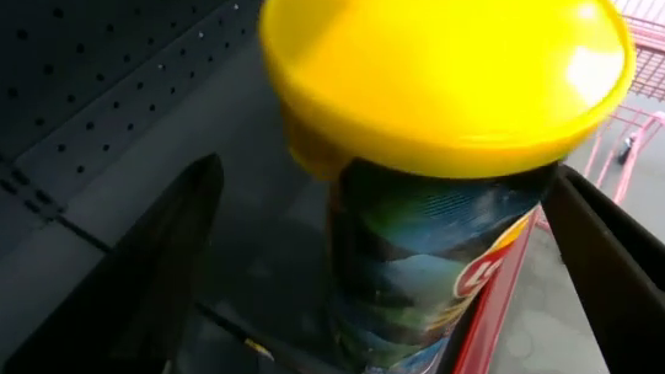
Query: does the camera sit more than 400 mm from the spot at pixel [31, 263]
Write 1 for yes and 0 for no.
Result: 0
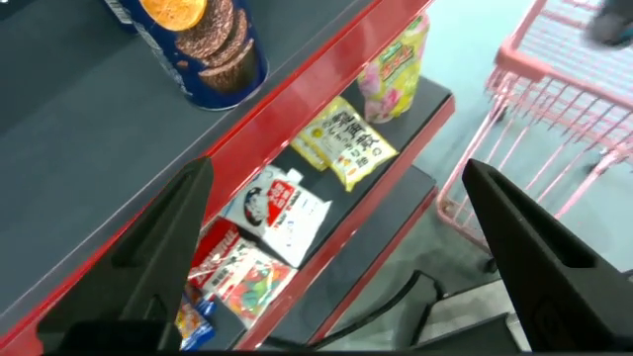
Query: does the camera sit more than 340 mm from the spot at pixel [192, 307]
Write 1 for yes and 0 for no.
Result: 1
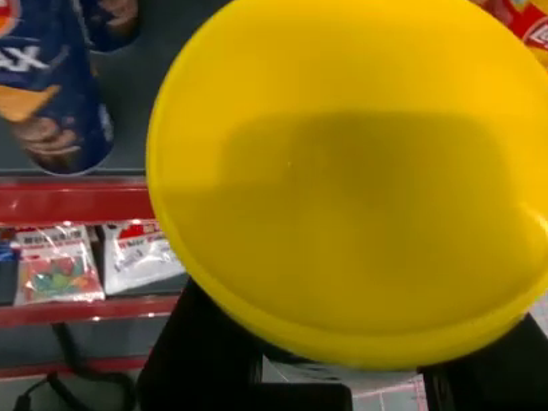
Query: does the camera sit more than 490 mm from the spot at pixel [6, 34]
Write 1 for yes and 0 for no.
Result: 0
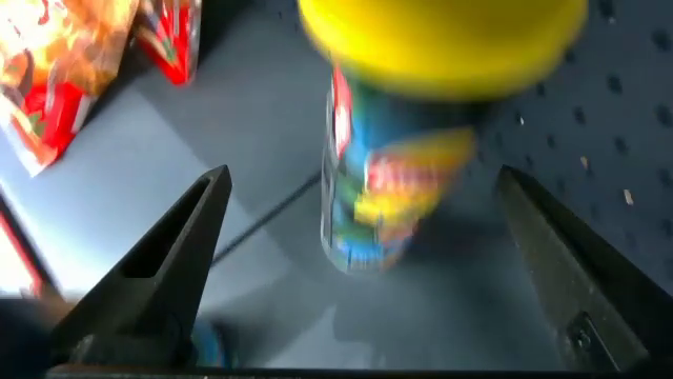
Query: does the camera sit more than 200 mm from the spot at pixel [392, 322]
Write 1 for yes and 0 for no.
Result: 1
